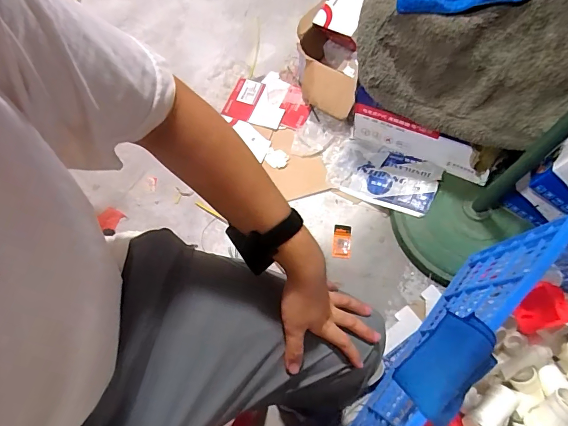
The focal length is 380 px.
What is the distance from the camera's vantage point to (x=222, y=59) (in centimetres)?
139.6

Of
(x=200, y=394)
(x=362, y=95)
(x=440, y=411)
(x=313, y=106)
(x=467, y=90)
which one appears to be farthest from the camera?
(x=313, y=106)

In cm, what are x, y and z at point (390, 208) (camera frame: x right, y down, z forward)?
(31.3, -1.4, 113.7)

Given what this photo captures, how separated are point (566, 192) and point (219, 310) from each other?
84.8 centimetres

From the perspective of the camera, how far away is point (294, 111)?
4.215ft

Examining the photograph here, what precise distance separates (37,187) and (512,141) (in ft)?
3.18

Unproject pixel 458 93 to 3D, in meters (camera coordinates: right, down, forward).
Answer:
(0.412, -0.281, 0.910)

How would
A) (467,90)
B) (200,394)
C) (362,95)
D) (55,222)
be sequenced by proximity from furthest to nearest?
(362,95) → (467,90) → (200,394) → (55,222)

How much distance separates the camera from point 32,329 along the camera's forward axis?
285mm

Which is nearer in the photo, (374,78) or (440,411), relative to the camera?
(440,411)

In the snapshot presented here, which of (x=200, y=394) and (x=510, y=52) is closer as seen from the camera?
(x=200, y=394)

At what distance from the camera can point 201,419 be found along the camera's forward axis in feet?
1.41

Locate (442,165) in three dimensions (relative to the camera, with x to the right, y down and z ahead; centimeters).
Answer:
(46.5, -13.8, 112.7)

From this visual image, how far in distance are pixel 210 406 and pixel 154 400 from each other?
61 mm

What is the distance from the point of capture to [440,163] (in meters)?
1.13

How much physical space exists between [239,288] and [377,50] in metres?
0.71

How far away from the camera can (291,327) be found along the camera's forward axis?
452 mm

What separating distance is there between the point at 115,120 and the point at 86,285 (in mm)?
137

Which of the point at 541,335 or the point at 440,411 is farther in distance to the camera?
the point at 541,335

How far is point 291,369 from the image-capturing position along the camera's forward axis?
46.4cm

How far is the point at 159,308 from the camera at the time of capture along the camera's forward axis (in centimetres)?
45.5

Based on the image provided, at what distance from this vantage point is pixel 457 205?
108.2 centimetres

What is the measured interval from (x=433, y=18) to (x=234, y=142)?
686 mm
